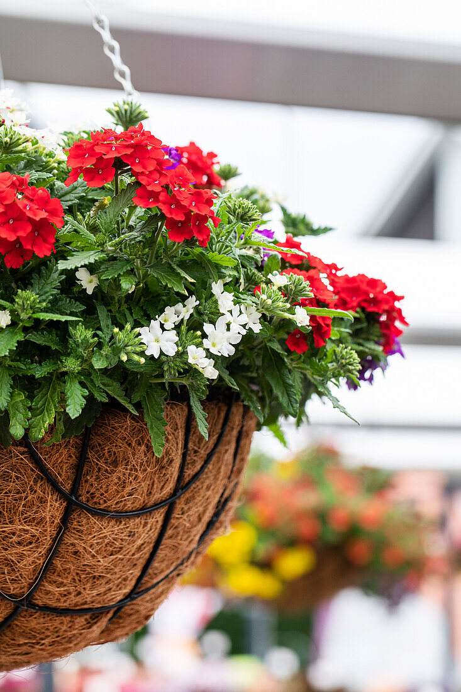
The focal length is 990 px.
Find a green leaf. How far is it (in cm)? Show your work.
Position in the image: (155, 416)
Opposite edges: (153, 386), (158, 456)
Apparent size = √((158 − 153)² + (456 − 386)²) = 70 px
Actual size ≈ 4.3 cm
Depth = focal length × actual size / apparent size = 990 × 4.3 / 70 = 60.8 cm
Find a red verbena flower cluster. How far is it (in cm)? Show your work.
Position in the image: (150, 177)
Opposite edges: (80, 139), (217, 224)
Apparent size = √((217 − 80)² + (224 − 139)²) = 161 px
Actual size ≈ 9.7 cm
Depth = focal length × actual size / apparent size = 990 × 9.7 / 161 = 59.6 cm
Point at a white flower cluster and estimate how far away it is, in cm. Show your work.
Position in the image: (213, 333)
Opposite edges: (144, 343), (260, 318)
Apparent size = √((260 − 144)² + (343 − 318)²) = 119 px
Actual size ≈ 7.4 cm
Depth = focal length × actual size / apparent size = 990 × 7.4 / 119 = 61.6 cm
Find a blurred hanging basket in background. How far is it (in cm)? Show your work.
Position in the image: (318, 535)
Opposite edges: (211, 546), (433, 525)
Apparent size = √((433 − 211)² + (546 − 525)²) = 223 px
Actual size ≈ 45.6 cm
Depth = focal length × actual size / apparent size = 990 × 45.6 / 223 = 202.4 cm
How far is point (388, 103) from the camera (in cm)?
145.7
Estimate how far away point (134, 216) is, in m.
0.642
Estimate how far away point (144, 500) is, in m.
0.650
